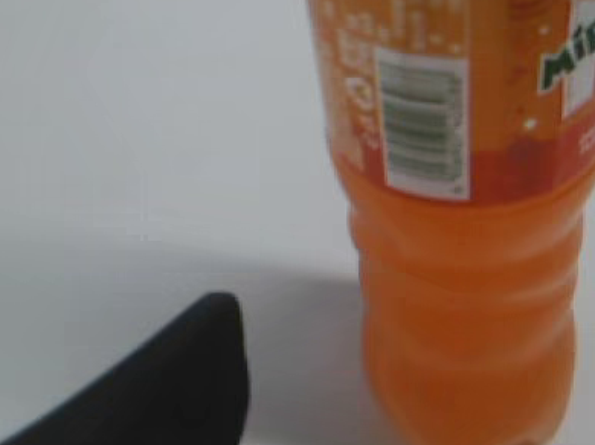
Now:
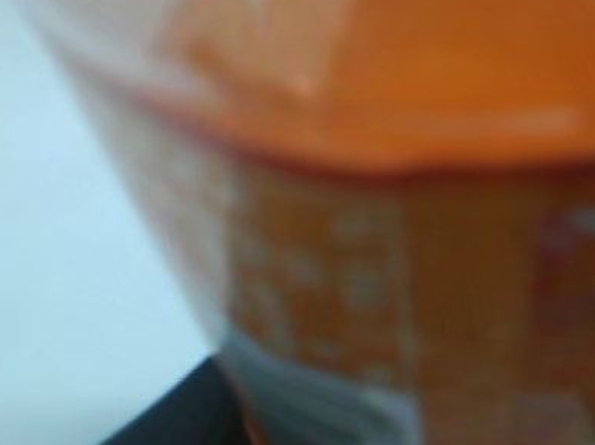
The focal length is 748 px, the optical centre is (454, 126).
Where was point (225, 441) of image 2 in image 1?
on the gripper
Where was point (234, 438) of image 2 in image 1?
on the gripper
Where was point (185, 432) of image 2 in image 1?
on the gripper
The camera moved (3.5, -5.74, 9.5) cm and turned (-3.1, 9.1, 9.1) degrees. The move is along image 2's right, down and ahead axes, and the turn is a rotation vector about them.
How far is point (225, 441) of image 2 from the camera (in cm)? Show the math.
Match in image 1: it moves with the camera, so can't triangulate
Estimated depth ≈ 8.0 cm
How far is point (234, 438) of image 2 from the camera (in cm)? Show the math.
Match in image 1: it moves with the camera, so can't triangulate
Estimated depth ≈ 8.3 cm
